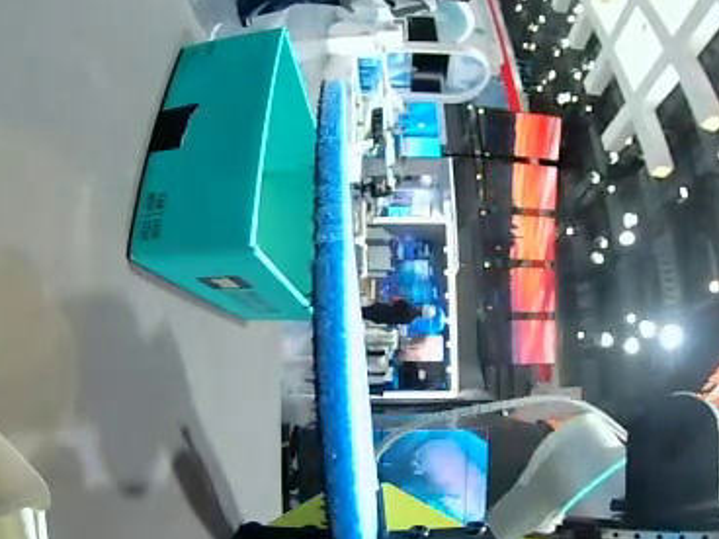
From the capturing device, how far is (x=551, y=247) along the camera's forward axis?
681.1 cm

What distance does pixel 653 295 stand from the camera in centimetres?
469.1

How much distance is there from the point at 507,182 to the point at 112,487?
7.514 meters

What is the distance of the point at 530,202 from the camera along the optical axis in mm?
6941

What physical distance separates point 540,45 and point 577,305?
17.510 feet

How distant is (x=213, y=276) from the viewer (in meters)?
0.444

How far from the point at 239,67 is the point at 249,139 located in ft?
0.377

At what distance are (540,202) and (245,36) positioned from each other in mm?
7361

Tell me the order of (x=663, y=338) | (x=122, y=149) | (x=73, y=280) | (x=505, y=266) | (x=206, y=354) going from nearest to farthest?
(x=73, y=280) < (x=122, y=149) < (x=206, y=354) < (x=663, y=338) < (x=505, y=266)

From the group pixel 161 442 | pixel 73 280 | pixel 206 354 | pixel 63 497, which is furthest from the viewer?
pixel 206 354

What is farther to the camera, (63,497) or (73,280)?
(73,280)

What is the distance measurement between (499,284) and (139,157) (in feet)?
22.832

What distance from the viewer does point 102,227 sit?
33.7 cm

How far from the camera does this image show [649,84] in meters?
4.120

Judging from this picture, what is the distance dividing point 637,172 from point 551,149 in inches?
80.88

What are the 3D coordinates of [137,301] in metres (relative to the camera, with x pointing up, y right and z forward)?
(-0.026, -0.235, 0.394)

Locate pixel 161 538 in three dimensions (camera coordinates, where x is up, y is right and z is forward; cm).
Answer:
(-29.3, -23.5, 35.8)

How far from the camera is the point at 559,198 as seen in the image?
6.904 m

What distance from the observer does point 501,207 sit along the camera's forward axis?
698.6 centimetres

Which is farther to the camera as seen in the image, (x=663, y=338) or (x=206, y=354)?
(x=663, y=338)

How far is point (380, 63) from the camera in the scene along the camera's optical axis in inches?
213.65

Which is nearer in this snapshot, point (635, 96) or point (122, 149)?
point (122, 149)

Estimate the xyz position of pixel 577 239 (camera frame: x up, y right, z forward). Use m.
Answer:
(0.659, 3.850, 6.673)
